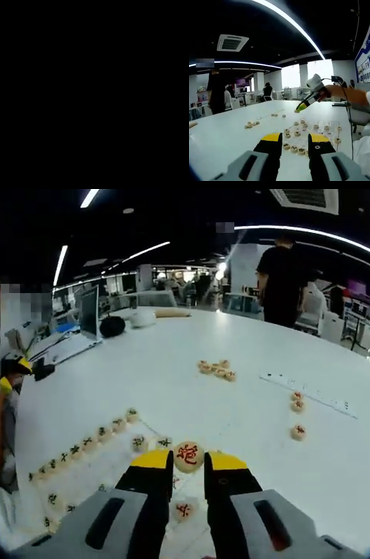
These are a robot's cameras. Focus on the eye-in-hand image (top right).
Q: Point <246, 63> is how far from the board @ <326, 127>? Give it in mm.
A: My estimate is 4801 mm.
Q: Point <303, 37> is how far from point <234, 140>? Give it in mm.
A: My estimate is 3480 mm.
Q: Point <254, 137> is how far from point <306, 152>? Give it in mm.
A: My estimate is 246 mm.
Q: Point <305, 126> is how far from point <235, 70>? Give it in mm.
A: My estimate is 6273 mm.
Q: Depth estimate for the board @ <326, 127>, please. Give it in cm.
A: 29.5 cm.
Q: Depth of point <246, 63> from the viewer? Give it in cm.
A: About 420.2 cm.
